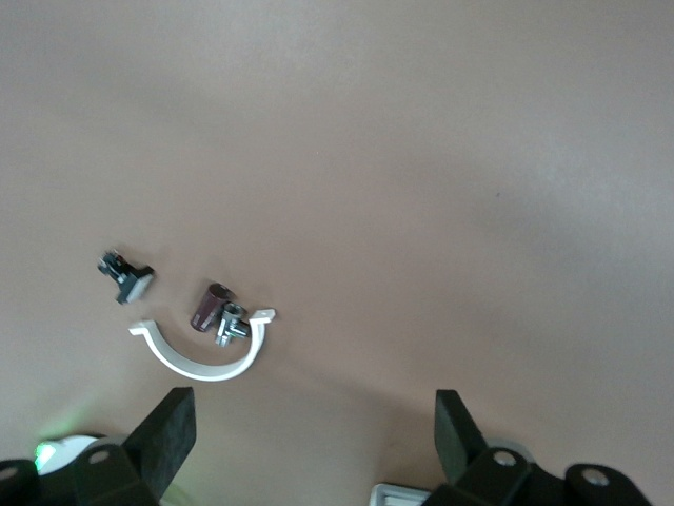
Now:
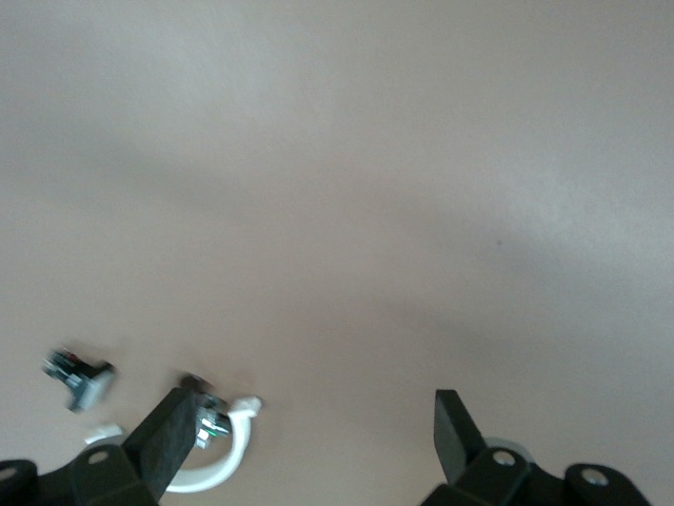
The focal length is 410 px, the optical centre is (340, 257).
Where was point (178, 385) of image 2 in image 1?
[207, 291]
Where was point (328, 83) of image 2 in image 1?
[360, 34]
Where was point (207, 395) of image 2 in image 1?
[231, 303]
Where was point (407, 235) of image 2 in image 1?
[416, 180]
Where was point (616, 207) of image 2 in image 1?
[607, 172]
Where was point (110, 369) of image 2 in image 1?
[151, 273]
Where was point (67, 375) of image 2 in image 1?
[118, 274]
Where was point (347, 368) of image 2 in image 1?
[352, 292]
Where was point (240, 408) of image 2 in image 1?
[258, 316]
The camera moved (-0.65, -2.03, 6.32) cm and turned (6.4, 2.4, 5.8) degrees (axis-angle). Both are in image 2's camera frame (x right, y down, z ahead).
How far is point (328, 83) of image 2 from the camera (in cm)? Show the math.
Same point in image 1: (360, 34)
Lens distortion: small
Without the rotation = (360, 34) rotated by (-6.4, -2.4, -5.8) degrees = (323, 90)
Disparity in y = 90 - 83 = 7 px, too small to triangulate
Depth ≈ 36.5 cm
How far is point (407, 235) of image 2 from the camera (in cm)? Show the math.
Same point in image 1: (416, 180)
Lens distortion: small
Without the rotation = (416, 180) rotated by (-6.4, -2.4, -5.8) degrees = (392, 221)
Disparity in x = 392 - 407 = -15 px
Pixels from centre = 392 - 340 = 52 px
Depth = (focal length * move right - pixels from centre * move ahead) / disparity = (410 * (-0.65) - 52 * 6.32) / (-15) = (-266.5 - 328.64) / (-15) = -595.14 / (-15) = 39.7 cm
